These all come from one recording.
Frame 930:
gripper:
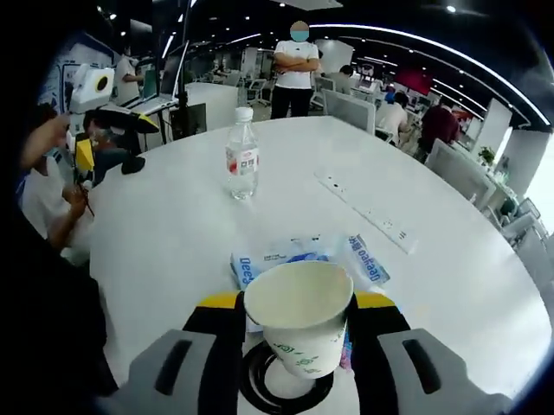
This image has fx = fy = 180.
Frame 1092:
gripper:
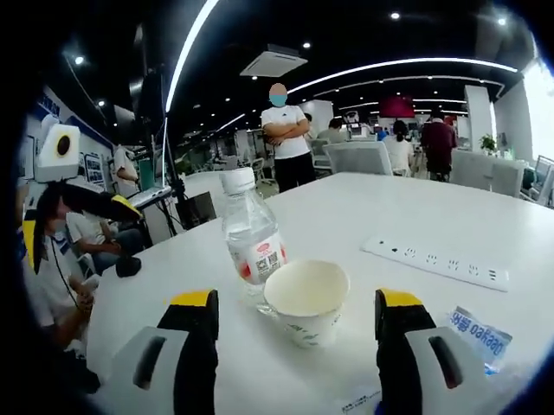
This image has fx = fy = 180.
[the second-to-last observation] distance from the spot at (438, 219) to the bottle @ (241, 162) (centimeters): 55.2
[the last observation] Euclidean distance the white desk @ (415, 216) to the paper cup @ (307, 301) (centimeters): 39.7
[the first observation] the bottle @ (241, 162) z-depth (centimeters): 30.3
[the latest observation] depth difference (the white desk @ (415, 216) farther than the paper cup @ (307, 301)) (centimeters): 25.1
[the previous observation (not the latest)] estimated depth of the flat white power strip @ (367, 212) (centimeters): 39.4
